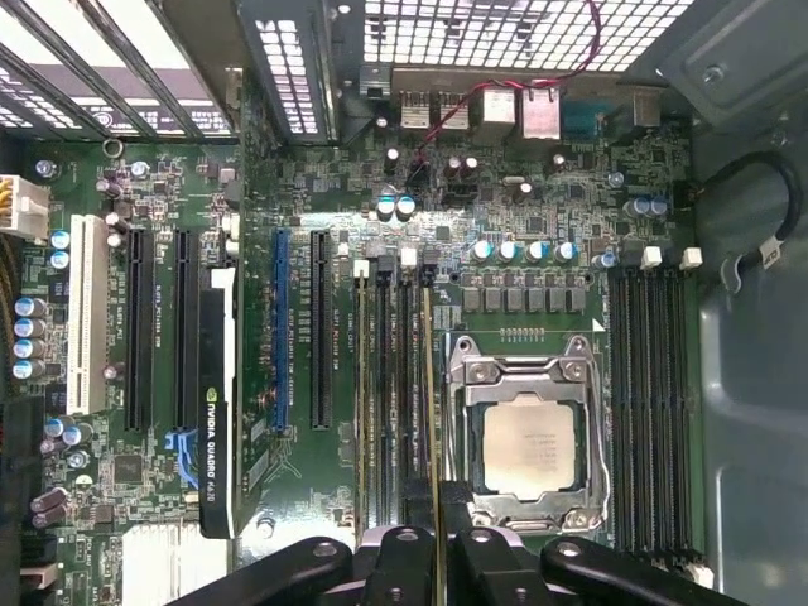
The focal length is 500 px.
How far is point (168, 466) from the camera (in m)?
0.225
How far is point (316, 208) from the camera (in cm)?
23.7
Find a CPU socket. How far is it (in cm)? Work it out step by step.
Location: (523, 415)
Edges: (525, 356), (525, 533)
Span in the image = 533 - 356 = 177 px
True span: about 8.2 cm
Depth = focal length * true span / span in the image = 500 * 8.2 / 177 = 23.2 cm
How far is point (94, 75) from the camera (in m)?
0.175
